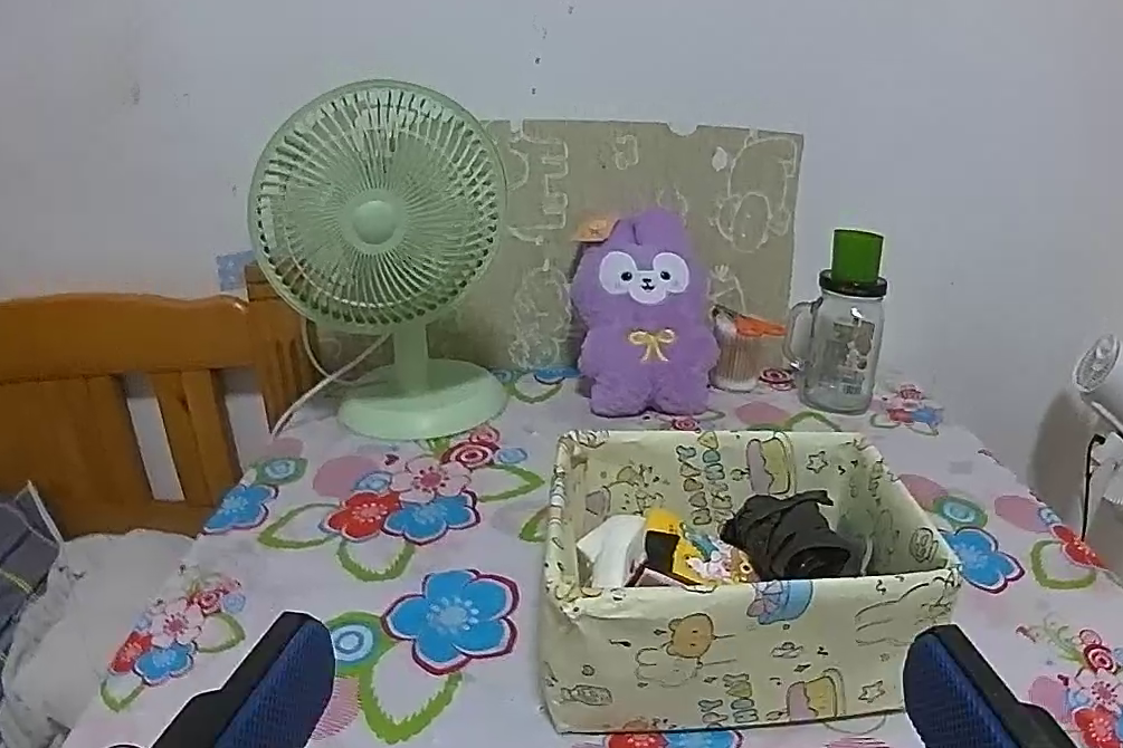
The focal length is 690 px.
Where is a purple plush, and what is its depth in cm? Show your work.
Position in the image: (641, 285)
Opposite edges: (582, 320), (707, 308)
Apparent size = sqrt((707 - 582)**2 + (320 - 308)**2) = 126 px
True size ~ 12.6 cm
Distance from the camera = focal length * true size / apparent size = 690 * 12.6 / 126 = 69.0 cm
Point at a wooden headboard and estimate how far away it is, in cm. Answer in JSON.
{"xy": [34, 375], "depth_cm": 68.7}
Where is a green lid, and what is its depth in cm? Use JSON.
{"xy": [853, 249], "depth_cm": 63.3}
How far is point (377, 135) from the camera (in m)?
0.474
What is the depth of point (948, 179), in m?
0.735
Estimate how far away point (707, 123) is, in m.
0.695
